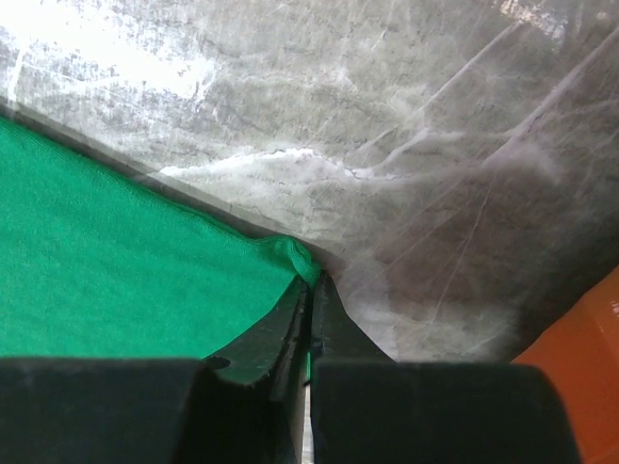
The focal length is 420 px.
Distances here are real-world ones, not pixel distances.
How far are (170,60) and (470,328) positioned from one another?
0.135 m

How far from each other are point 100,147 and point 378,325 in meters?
0.113

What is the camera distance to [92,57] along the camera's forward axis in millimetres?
112

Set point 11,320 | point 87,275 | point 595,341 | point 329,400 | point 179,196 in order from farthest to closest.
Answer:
point 11,320
point 87,275
point 179,196
point 595,341
point 329,400

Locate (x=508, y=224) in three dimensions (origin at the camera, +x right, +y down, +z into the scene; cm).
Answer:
(6.2, -0.2, 12.8)

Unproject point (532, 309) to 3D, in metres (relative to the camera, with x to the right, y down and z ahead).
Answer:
(0.081, 0.028, 0.148)

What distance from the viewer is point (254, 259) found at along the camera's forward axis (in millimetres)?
146

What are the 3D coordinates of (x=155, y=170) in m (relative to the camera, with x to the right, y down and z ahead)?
(-0.047, -0.019, 0.130)

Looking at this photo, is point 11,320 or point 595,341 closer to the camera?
point 595,341

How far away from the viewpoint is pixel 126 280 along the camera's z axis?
6.16 inches

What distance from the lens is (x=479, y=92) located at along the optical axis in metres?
0.106

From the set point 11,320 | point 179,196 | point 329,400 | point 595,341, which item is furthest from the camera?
point 11,320

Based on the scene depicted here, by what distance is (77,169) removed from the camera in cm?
13.0

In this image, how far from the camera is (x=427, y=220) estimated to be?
13.0 centimetres

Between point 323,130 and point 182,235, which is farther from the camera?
point 182,235

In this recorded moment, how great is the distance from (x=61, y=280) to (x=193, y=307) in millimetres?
50

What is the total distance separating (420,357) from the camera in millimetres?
169

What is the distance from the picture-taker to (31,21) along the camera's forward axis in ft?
0.356

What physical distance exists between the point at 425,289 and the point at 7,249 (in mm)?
151

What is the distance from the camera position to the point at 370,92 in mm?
109

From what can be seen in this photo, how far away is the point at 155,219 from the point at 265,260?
0.039m

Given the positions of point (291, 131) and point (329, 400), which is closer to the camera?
point (329, 400)
